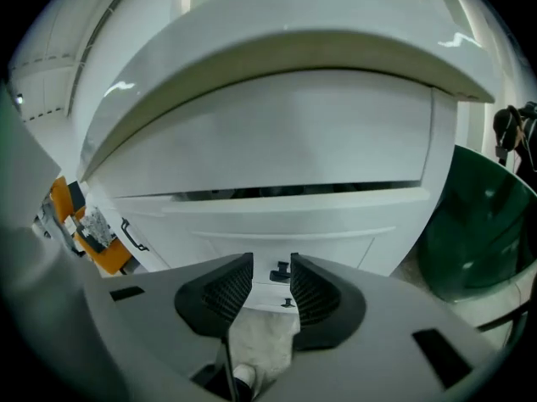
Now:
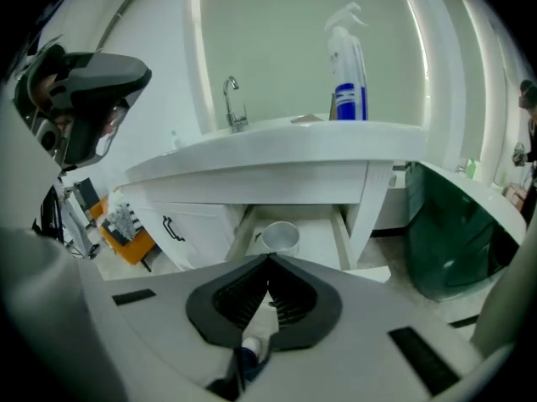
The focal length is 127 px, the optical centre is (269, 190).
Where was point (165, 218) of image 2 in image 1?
[124, 220]
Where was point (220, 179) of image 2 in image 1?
[159, 145]
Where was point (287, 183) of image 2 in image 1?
[283, 133]
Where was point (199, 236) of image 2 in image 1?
[160, 245]
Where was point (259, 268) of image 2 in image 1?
on the gripper
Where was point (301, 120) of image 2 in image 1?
hidden
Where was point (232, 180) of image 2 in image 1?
[174, 142]
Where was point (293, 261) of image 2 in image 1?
on the gripper
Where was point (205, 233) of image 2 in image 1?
[165, 242]
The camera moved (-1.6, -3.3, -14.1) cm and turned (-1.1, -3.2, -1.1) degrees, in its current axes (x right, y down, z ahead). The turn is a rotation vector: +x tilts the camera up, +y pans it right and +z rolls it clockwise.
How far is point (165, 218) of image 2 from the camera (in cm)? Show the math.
In image 1: (124, 220)
Lens distortion: too large to triangulate
Depth by eye ≈ 41.4 cm
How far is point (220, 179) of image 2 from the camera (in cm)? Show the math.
In image 1: (159, 145)
Lens distortion: too large to triangulate
Depth by eye ≈ 26.2 cm
